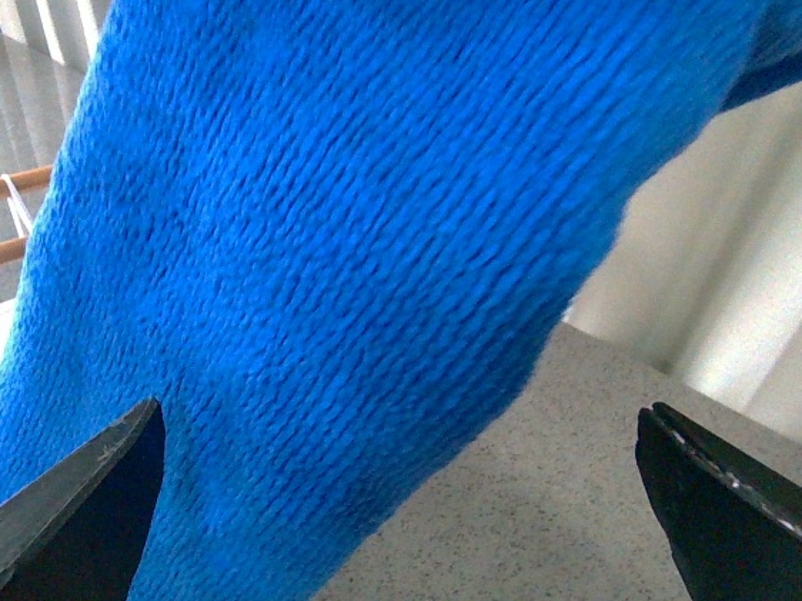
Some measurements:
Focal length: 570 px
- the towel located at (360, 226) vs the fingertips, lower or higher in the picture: higher
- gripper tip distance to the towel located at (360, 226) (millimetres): 36
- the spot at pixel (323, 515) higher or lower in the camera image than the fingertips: lower
